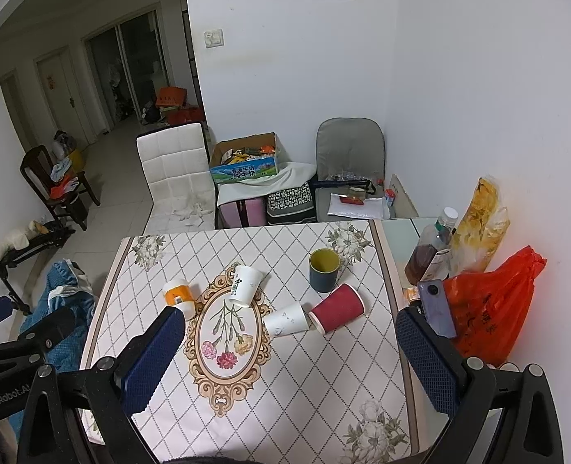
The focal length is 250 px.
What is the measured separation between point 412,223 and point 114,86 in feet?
17.300

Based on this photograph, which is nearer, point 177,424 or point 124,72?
point 177,424

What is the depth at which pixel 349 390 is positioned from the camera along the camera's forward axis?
0.454 m

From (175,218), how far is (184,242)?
593mm

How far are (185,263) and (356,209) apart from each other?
0.842 m

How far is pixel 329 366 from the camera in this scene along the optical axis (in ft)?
1.630

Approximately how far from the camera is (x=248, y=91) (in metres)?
1.134

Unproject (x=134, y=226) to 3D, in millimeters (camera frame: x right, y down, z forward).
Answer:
(-1288, -48, 1890)

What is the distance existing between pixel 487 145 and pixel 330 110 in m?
0.881

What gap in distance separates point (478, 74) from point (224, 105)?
115.0 centimetres

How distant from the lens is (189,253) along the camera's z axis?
0.733 meters

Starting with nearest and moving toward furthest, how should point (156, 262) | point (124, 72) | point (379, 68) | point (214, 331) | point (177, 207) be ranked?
point (214, 331) < point (156, 262) < point (379, 68) < point (177, 207) < point (124, 72)

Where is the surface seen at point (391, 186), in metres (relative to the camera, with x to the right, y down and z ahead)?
(0.568, -0.247, 1.261)

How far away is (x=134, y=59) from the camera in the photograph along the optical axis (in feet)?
9.783

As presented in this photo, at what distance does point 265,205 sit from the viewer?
1334 mm

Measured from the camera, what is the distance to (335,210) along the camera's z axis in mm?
1219

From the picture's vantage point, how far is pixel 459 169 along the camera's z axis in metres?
0.650

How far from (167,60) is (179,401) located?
4.402 m

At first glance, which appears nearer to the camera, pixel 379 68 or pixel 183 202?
pixel 379 68

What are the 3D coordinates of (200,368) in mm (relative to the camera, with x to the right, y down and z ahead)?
(-197, 313, 500)

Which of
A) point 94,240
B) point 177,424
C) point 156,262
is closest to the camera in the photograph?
point 177,424

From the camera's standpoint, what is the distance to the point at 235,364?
50.7 centimetres

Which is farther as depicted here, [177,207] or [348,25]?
[177,207]
